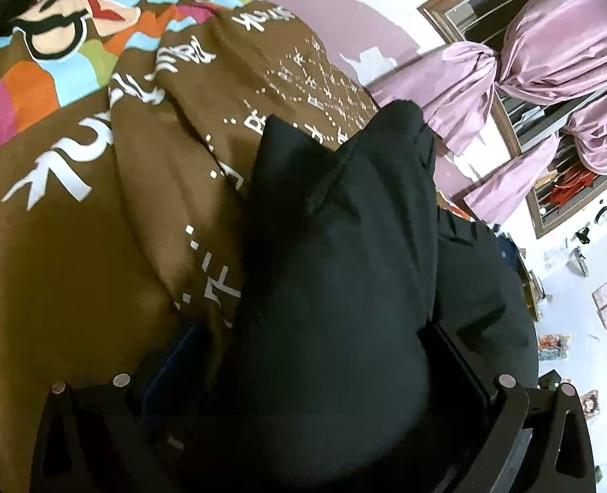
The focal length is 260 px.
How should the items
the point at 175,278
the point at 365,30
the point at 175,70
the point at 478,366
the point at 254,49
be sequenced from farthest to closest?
the point at 365,30 → the point at 254,49 → the point at 175,70 → the point at 175,278 → the point at 478,366

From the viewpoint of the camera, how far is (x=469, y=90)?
0.706 m

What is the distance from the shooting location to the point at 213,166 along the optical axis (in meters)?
0.156

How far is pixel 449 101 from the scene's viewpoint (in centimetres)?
74.9

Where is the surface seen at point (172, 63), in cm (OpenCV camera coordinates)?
(-14.1, -19.4, 20.1)

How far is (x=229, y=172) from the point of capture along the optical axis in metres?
0.159

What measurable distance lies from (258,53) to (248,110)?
254mm

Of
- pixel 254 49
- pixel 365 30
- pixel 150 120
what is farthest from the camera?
pixel 365 30

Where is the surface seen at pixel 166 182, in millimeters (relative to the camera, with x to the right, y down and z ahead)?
(-76, -35, 128)

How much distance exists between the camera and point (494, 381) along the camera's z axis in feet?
0.196

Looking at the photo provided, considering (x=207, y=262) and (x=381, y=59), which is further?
(x=381, y=59)

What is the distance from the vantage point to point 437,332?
9.3cm

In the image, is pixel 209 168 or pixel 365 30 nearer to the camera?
pixel 209 168

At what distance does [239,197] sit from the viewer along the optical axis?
158 mm

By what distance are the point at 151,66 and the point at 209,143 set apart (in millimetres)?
159

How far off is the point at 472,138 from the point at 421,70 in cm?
38.4

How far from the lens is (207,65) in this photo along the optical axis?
0.847ft

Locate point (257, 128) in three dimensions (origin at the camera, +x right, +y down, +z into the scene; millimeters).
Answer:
(-40, -102, 207)

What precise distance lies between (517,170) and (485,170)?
18.2 centimetres

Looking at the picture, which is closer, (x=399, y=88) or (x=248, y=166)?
(x=248, y=166)

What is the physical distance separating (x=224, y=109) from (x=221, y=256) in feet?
0.473

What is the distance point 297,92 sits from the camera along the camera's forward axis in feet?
1.018

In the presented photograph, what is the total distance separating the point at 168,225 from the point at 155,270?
2.4 centimetres
